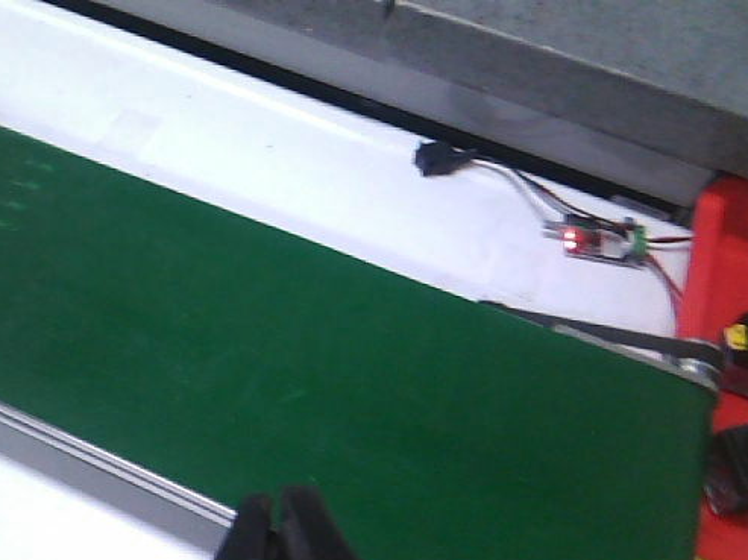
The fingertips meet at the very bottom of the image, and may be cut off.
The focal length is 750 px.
Operator: Along the tool's pointing axis, how far past the tip is the red tray at pixel (722,289)?
(A) 34.3 centimetres
(B) 61.5 centimetres
Robot: A
Operator: does the gripper need to shift left to line up with the red tray at pixel (722,289)
(A) Yes
(B) No
Robot: B
